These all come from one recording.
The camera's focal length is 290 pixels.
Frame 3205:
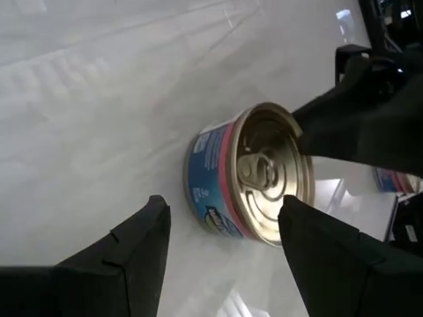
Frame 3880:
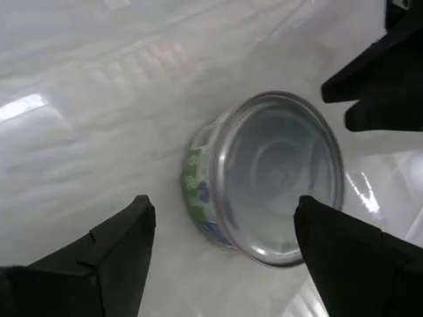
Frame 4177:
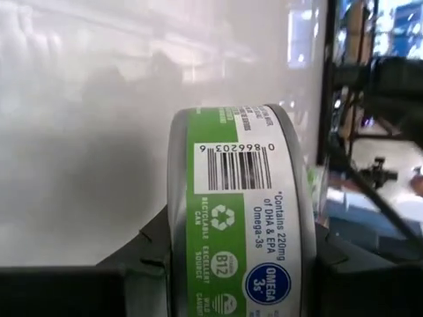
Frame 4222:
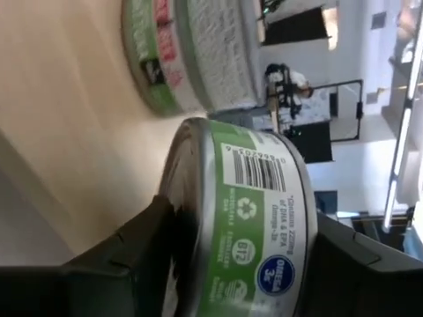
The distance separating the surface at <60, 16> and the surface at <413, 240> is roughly 462 centimeters.
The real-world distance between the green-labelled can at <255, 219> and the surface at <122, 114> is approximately 10 centimeters.
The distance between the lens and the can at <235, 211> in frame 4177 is 6 centimeters.
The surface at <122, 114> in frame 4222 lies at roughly 14 centimeters from the camera.
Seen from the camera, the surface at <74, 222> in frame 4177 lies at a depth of 9 centimeters.
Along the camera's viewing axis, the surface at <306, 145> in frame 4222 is 349 centimeters out.
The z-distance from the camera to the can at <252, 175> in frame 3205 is 15 centimeters.
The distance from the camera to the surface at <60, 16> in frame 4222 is 11 centimeters.
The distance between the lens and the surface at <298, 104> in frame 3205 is 30 centimeters.
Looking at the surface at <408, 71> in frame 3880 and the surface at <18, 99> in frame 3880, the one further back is the surface at <408, 71> in frame 3880.
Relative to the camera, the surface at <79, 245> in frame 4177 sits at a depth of 10 centimeters.
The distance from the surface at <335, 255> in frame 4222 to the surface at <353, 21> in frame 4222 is 386 centimeters.
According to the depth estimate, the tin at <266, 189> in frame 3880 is 13 centimeters from the camera.
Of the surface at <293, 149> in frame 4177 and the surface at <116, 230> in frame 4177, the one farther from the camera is the surface at <116, 230> in frame 4177.
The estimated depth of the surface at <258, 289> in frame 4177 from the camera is 6 centimeters.
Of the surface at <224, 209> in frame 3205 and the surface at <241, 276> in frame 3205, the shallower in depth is the surface at <224, 209> in frame 3205.
